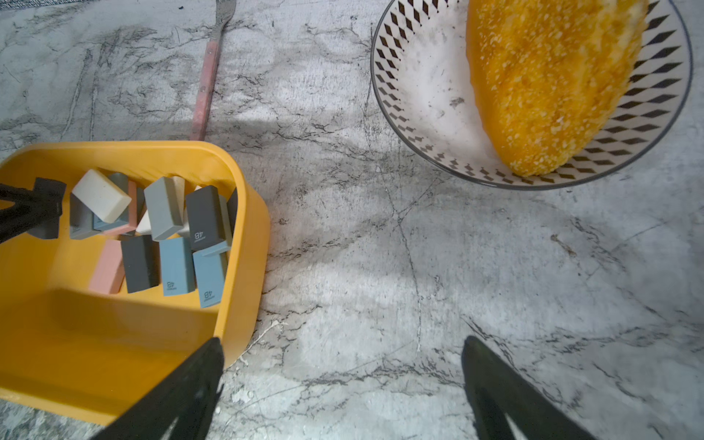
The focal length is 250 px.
direction to move the dark eraser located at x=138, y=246 to reach the patterned bowl located at x=424, y=94, left or right: right
Looking at the image, the dark eraser is positioned relative to the patterned bowl located at x=424, y=94 in this vertical direction: down.
